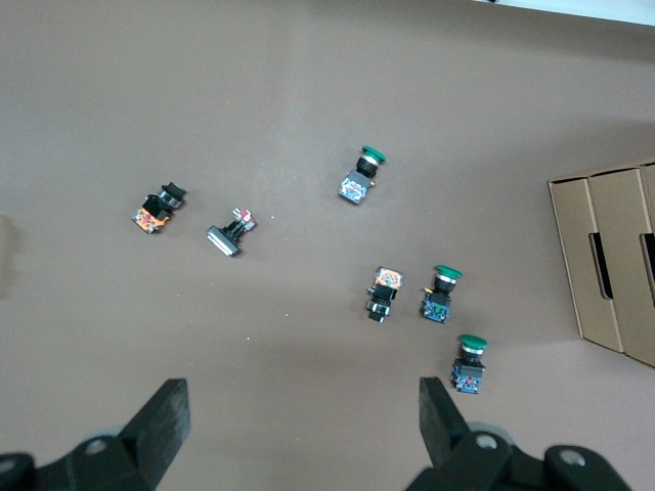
The spot at (455, 272) — depth?
Answer: 56.1 cm
camera to the spot at (337, 296) distance pls
Answer: 58.4 cm
Camera-to-spot at (184, 305) range?
Answer: 58.3 cm
What's the camera depth reading for the spot at (394, 461)?
Answer: 59.4 cm
how far away is the spot at (491, 101) from the camera in this shot
Answer: 57.3 cm
